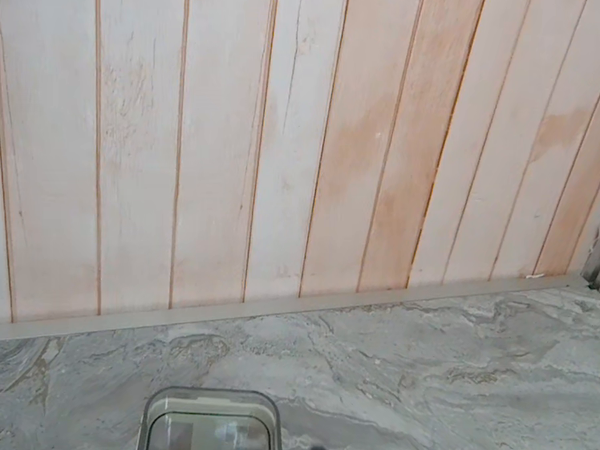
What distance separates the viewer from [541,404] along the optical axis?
51.3 cm

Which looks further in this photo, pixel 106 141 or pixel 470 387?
pixel 470 387

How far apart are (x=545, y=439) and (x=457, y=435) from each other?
80 mm

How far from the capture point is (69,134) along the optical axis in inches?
17.07

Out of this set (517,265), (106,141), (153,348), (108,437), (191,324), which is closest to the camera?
(108,437)

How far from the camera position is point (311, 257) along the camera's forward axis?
571mm

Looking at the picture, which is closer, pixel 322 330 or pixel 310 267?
pixel 322 330

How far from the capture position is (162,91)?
43.7 centimetres

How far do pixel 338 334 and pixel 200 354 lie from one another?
0.432 ft

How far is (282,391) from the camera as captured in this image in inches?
18.51

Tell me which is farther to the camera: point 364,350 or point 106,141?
point 364,350

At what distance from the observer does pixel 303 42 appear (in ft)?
1.48

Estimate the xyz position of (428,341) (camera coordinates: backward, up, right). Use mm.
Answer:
(-550, -105, 126)

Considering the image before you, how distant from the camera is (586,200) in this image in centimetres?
65.6

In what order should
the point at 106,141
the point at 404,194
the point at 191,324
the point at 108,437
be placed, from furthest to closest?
the point at 404,194, the point at 191,324, the point at 106,141, the point at 108,437

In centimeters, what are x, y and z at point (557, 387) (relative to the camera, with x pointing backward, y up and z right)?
(-53.3, -14.0, 24.1)

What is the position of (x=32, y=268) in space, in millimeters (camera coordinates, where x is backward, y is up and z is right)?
(-485, -35, -241)

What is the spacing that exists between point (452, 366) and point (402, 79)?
0.26 meters

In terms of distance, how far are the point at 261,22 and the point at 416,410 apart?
334mm

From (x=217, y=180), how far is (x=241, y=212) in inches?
1.66

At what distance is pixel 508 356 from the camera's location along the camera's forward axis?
0.55 m

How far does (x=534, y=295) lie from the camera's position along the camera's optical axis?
64.1 centimetres

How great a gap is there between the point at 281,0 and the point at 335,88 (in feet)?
0.30
